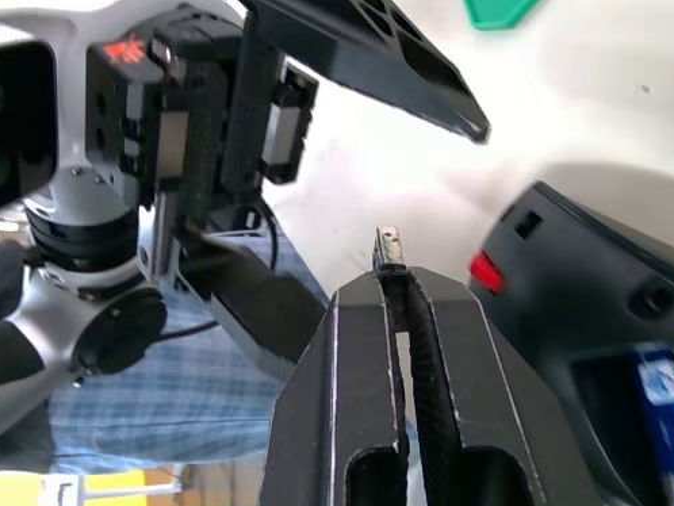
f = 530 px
Can you measure point (372,215) to point (146,142)?
(a) 5.0 cm
(b) 15.1 cm
(c) 2.9 cm
(d) 8.7 cm
b
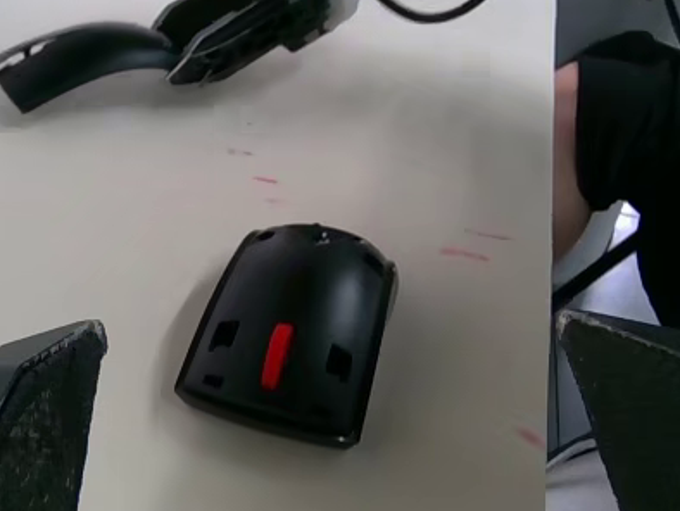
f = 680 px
Can you measure point (618,484) to point (416,285)?
(a) 18.2 cm
(b) 33.7 cm
a
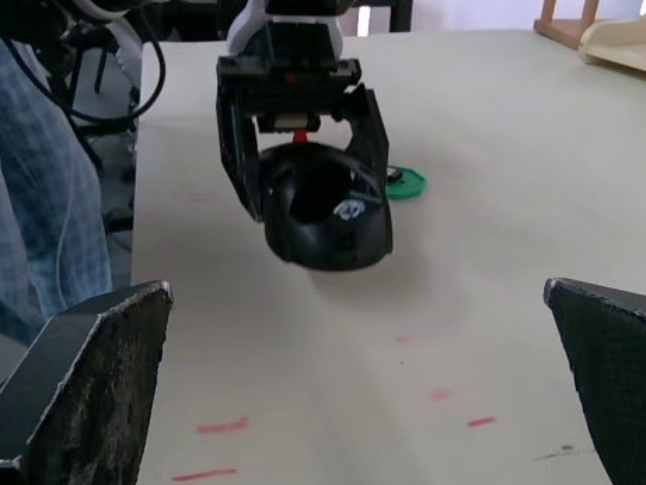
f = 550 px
Can you measure point (174,268) to point (138,452)?
(a) 43.7 cm
(b) 21.8 cm
b
